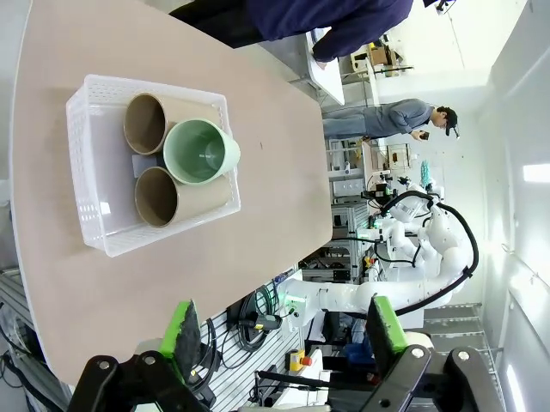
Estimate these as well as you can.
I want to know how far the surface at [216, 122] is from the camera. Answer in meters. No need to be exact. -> 0.52
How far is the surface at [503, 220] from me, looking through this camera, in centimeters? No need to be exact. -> 321
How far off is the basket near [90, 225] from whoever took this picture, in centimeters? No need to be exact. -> 33
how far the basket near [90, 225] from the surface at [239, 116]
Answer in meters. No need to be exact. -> 0.46
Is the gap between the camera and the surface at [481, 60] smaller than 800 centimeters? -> yes
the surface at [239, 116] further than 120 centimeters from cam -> no
